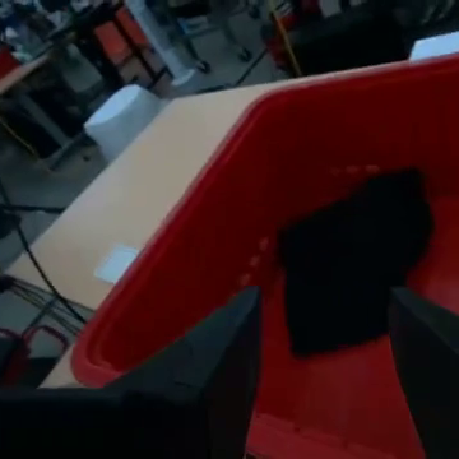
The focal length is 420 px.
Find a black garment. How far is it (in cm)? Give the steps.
Pixel: (353, 259)
Endpoints: (284, 278), (427, 246)
Span in the image = √((427 − 284)² + (278 − 246)²) = 147 px
Physical span ≈ 18.7 cm
Distance from the camera = focal length × physical span / span in the image = 420 × 18.7 / 147 = 53.4 cm
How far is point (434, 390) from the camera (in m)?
0.081
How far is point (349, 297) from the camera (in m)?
0.500
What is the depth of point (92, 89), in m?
4.103
